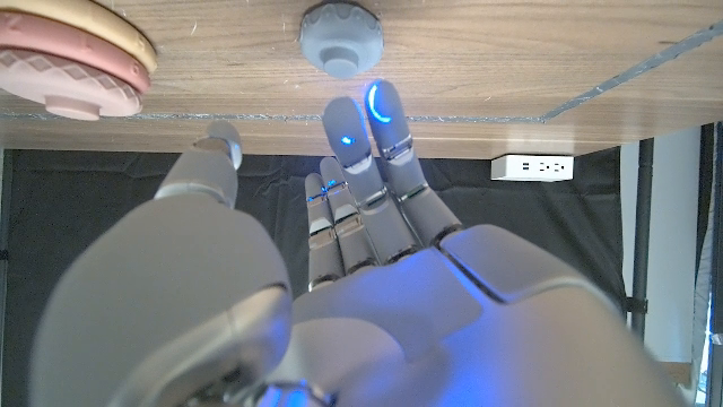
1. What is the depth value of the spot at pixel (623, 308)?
520 millimetres
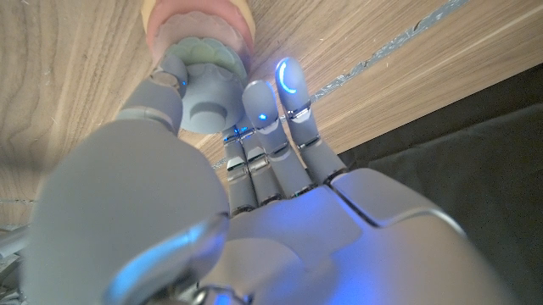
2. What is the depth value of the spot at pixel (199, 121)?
131 millimetres
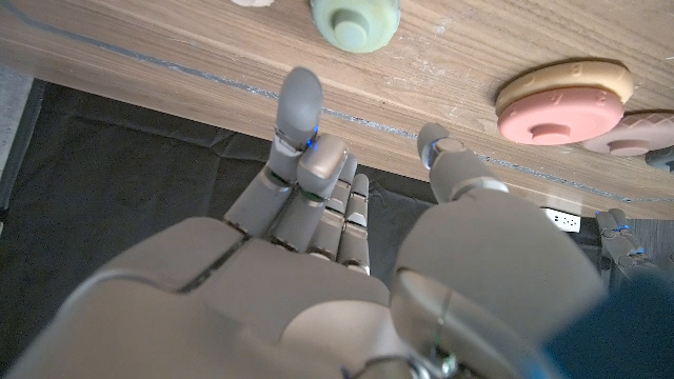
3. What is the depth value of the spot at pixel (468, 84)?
236 millimetres
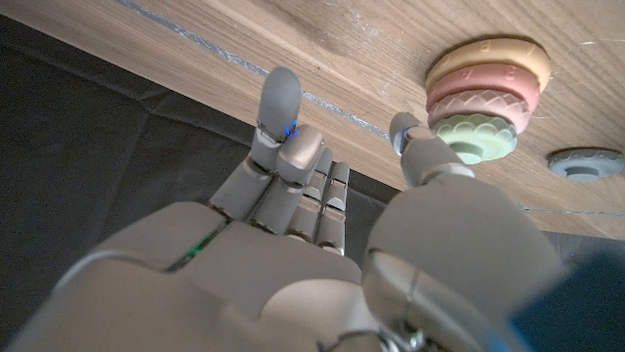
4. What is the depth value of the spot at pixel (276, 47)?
258 millimetres
